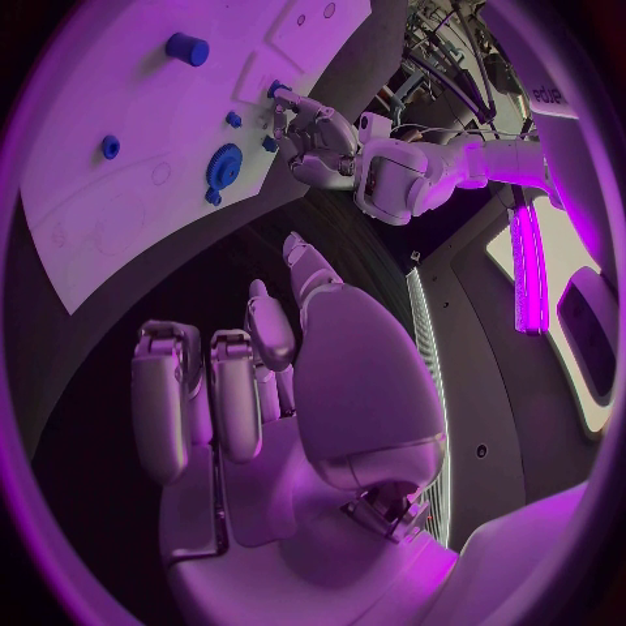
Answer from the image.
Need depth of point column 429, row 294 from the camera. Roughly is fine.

~2.2 metres

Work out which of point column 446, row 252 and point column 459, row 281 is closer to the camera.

point column 459, row 281

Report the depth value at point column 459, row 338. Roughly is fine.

~1.4 metres

